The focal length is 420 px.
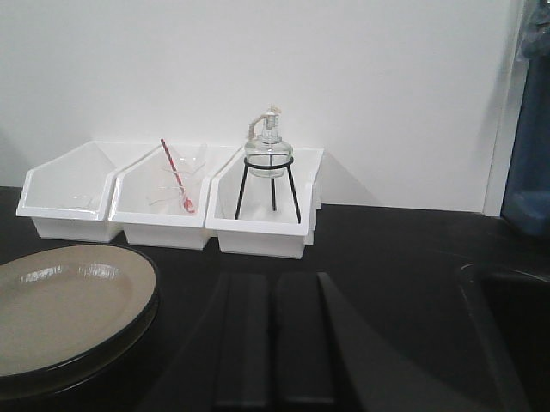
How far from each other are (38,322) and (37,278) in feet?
0.244

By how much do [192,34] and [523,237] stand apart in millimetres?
647

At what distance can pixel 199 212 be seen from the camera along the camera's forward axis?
2.088 feet

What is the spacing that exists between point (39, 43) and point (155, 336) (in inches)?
25.02

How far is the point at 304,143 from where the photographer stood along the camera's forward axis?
2.608 ft

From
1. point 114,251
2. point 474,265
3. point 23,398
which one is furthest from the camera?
point 474,265

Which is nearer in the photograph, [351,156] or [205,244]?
[205,244]

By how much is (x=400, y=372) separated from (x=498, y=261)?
0.633 metres

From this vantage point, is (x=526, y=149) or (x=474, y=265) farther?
(x=526, y=149)

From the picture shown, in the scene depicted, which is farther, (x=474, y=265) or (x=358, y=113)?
(x=358, y=113)

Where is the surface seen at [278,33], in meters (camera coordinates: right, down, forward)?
(0.005, -0.271, 0.727)

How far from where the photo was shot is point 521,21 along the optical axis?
644 mm

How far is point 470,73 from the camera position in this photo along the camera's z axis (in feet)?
2.275

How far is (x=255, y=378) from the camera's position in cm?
7.3

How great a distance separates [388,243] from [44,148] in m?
0.730

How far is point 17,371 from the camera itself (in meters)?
0.359

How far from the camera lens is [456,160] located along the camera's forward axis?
0.750 m

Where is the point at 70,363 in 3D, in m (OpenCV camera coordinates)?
(-0.175, 0.147, 0.369)

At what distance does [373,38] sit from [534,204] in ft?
1.214

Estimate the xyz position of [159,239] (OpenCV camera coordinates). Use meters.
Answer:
(-0.183, 0.074, 0.676)

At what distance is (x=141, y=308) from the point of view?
43.3cm

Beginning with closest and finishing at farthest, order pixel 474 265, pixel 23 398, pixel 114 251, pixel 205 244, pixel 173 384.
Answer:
pixel 173 384 → pixel 23 398 → pixel 114 251 → pixel 474 265 → pixel 205 244

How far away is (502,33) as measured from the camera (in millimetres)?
663
